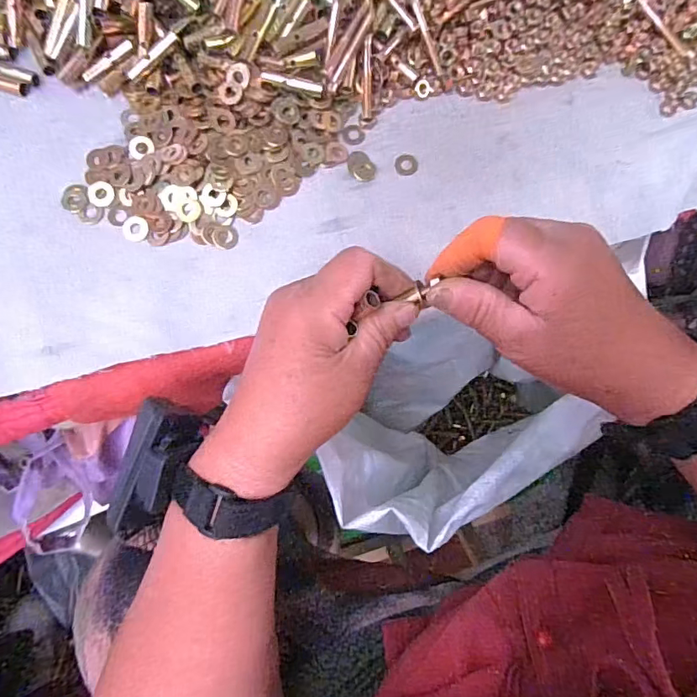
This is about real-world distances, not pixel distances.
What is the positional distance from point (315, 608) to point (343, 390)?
213 millimetres

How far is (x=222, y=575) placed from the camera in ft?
0.803

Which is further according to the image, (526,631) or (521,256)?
(526,631)

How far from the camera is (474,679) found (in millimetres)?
260

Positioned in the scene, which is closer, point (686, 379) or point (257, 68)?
point (686, 379)

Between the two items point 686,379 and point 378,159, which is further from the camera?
point 378,159

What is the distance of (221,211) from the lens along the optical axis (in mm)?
335

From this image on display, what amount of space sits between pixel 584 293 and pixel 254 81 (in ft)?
0.878

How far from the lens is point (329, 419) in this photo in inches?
9.57

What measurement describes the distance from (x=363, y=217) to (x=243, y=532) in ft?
0.720

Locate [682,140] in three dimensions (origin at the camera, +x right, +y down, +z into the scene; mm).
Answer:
(251, -156, 362)

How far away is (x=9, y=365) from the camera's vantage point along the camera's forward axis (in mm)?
301

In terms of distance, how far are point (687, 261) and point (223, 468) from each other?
0.544 m

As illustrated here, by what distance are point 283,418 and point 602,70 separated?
36.8cm

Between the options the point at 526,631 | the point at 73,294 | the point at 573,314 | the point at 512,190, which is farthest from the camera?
the point at 512,190

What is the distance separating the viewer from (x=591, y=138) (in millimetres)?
361

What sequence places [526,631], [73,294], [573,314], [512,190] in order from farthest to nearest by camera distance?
[512,190]
[73,294]
[526,631]
[573,314]

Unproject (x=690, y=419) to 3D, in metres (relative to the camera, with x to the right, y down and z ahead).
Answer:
(0.165, 0.034, 0.233)

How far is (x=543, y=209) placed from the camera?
0.348 m

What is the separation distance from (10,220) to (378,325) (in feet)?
0.863

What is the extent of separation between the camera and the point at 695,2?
0.380 metres

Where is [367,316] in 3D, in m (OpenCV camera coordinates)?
(0.010, -0.017, 0.258)

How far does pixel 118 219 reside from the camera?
1.086ft
